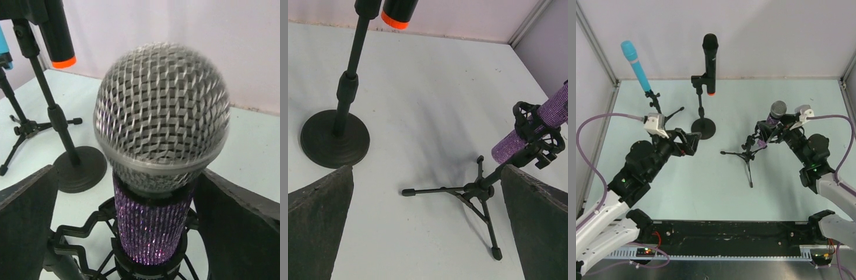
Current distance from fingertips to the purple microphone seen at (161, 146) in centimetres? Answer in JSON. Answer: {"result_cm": 7.0}
